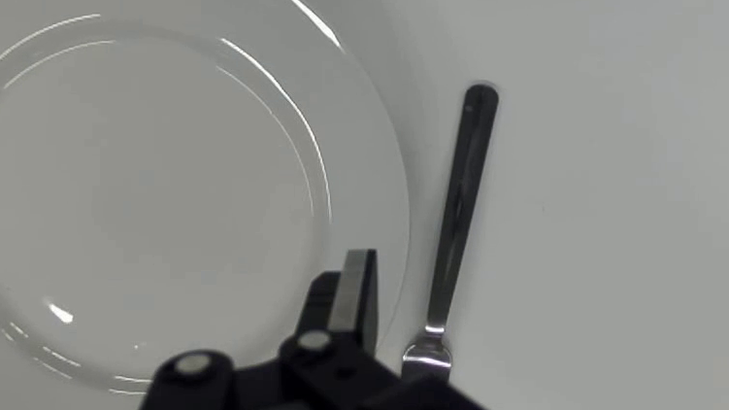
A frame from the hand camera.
Q1. I'm wondering how far the fork at (x=464, y=204) is from pixel (x=611, y=15).
a. 18.5 centimeters
b. 6.6 centimeters
c. 31.0 centimeters
d. 11.1 centimeters
A1. d

Q2. the depth at the white plate at (x=133, y=185)?
a. 32.5 centimeters
b. 16.8 centimeters
A2. a

Q3. Say how far the white plate at (x=133, y=185) is from pixel (x=696, y=121).
a. 26.8 centimeters
b. 12.8 centimeters
A3. a

Q4. How far is it from pixel (x=163, y=113) over to pixel (x=489, y=383)?
a. 20.7 centimeters
b. 32.9 centimeters
A4. a

Q5. Camera distance of pixel (x=611, y=15)?
a. 17.3 centimeters
b. 29.5 centimeters
A5. b

Q6. From pixel (x=500, y=119), how far is pixel (x=488, y=327)?
a. 19.4 centimeters
b. 36.0 centimeters
c. 10.4 centimeters
d. 66.9 centimeters
A6. c

Q7. How far away does pixel (x=696, y=121) sit from the point where this was shot?
a. 45.0 centimeters
b. 67.2 centimeters
c. 30.2 centimeters
d. 100.2 centimeters
A7. c

